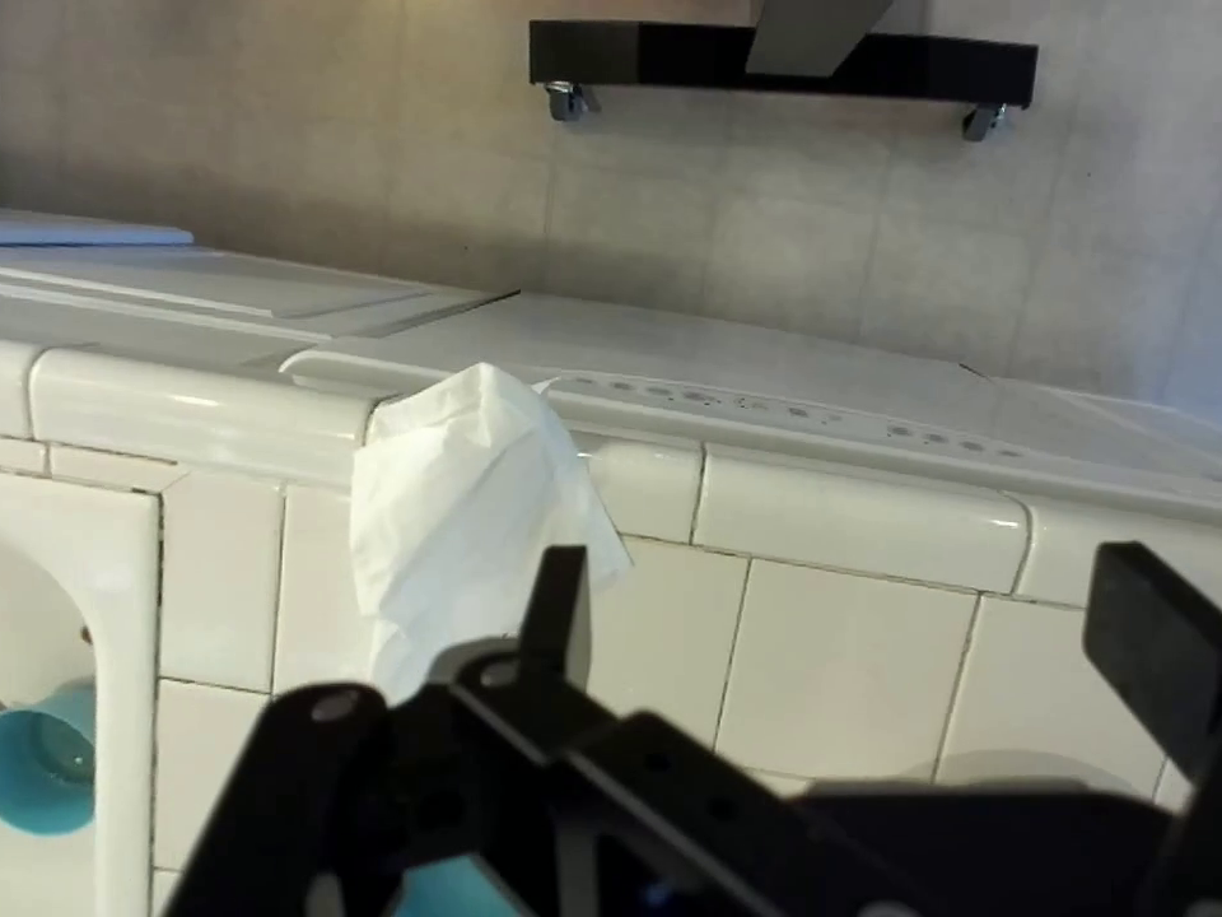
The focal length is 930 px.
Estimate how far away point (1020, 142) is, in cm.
125.8
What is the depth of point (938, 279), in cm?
130.2
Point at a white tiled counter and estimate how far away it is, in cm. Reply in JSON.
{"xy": [842, 661], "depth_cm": 45.2}
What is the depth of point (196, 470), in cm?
43.7
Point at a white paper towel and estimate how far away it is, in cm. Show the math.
Position in the image: (471, 508)
Edges: (353, 574), (577, 449)
Size in pixels = sqrt((577 - 353)**2 + (574 - 449)**2) = 257 px
Physical size ~ 10.9 cm
Depth = focal length * physical size / size in pixels = 930 * 10.9 / 257 = 39.4 cm
